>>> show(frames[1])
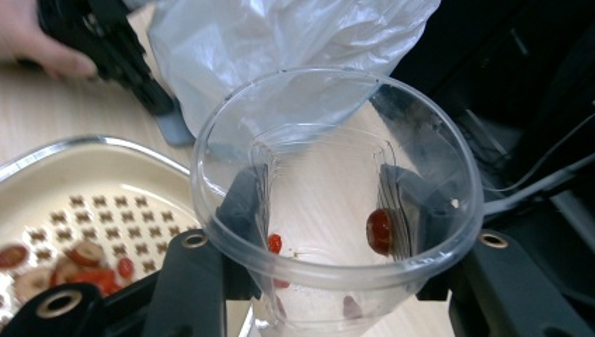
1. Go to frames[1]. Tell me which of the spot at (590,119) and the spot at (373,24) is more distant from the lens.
Probably the spot at (590,119).
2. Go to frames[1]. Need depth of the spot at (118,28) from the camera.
That's 29.1 centimeters.
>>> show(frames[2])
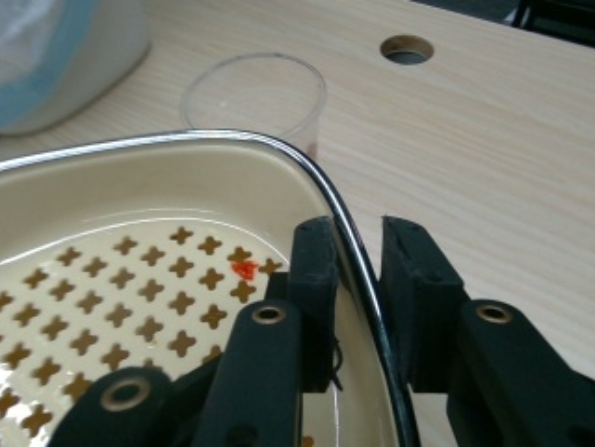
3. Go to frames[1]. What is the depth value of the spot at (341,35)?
I'd estimate 22.7 centimeters.
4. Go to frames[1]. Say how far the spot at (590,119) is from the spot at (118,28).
About 201.4 centimeters apart.
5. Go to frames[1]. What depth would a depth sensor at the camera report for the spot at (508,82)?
Estimated at 175.2 centimeters.
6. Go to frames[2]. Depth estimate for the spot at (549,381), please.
It's about 5.4 centimeters away.
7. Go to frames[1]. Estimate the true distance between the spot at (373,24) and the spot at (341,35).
approx 2.9 centimeters
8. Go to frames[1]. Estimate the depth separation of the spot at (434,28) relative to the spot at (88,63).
Close to 128.6 centimeters.
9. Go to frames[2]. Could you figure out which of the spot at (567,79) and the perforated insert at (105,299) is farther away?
Looks like the spot at (567,79).
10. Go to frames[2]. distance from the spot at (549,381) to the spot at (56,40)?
Somewhere around 33.9 centimeters.
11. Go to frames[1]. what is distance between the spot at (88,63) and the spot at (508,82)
Somewhere around 208.3 centimeters.
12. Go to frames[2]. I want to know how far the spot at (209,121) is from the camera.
Estimated at 20.9 centimeters.
